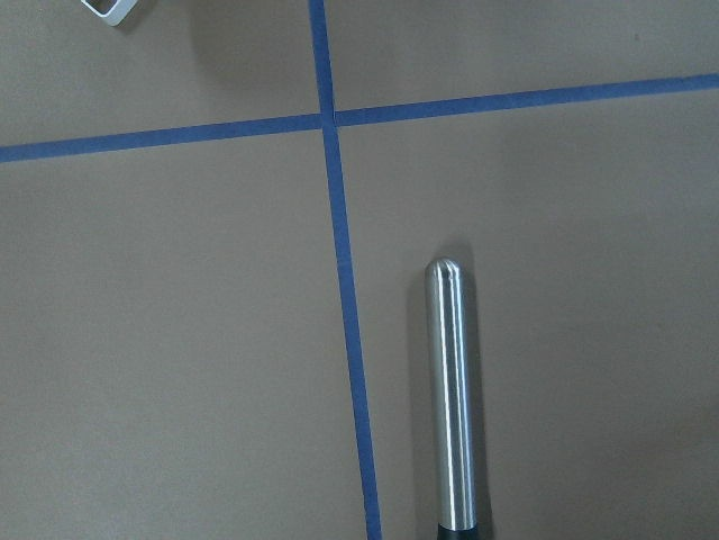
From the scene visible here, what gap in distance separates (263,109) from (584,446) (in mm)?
311

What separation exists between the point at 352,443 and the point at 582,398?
0.522ft

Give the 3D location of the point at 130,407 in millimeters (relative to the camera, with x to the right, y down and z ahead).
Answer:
(-153, 90, 348)

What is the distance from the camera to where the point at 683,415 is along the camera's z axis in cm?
35.7

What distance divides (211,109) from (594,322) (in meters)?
0.288

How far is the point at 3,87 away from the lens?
0.331 m

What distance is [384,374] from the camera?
0.350 metres

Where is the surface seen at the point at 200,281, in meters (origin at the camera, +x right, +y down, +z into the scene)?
(-0.105, 0.006, 0.343)

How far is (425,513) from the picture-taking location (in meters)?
0.359

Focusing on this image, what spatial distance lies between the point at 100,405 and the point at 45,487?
2.72 inches

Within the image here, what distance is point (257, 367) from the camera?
13.70 inches

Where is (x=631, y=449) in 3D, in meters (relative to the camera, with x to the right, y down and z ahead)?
(0.187, 0.121, 0.358)

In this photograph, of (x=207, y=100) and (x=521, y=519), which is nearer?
(x=207, y=100)

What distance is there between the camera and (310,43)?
0.333 m

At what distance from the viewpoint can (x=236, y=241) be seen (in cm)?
34.1

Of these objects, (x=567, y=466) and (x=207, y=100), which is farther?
(x=567, y=466)

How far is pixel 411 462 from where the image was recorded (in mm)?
355

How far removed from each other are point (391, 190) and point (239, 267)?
11.1 centimetres

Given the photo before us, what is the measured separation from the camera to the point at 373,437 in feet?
1.160

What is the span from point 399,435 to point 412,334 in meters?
0.070
